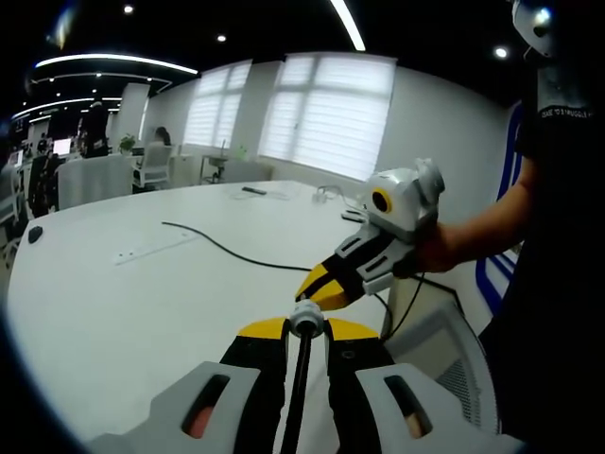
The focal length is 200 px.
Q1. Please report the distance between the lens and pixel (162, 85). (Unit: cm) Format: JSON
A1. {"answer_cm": 377.8}

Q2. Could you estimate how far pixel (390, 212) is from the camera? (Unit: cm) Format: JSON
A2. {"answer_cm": 19.1}

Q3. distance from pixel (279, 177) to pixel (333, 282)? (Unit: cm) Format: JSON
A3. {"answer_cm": 283.7}

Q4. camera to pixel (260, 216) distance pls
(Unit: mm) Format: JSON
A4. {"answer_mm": 899}

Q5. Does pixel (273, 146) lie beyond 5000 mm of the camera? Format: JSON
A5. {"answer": false}

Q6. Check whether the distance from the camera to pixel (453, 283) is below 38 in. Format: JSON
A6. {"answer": false}

